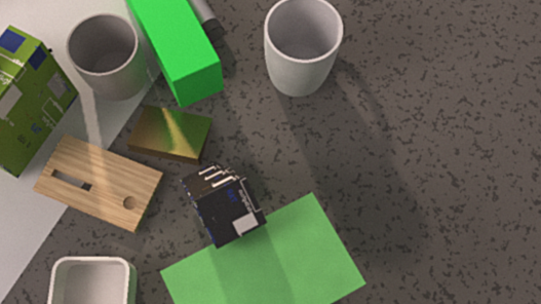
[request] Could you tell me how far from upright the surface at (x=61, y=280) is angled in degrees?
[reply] 1
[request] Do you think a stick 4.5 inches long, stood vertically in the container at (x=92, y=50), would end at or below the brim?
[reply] no
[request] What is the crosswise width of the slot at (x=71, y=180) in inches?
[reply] 0.3
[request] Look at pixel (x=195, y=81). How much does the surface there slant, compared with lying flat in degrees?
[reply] 90
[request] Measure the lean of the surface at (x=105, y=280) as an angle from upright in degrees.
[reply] 90
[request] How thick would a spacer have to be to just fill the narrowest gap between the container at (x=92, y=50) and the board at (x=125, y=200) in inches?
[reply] 2.1
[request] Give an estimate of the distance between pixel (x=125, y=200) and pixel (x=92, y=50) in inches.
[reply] 6.8
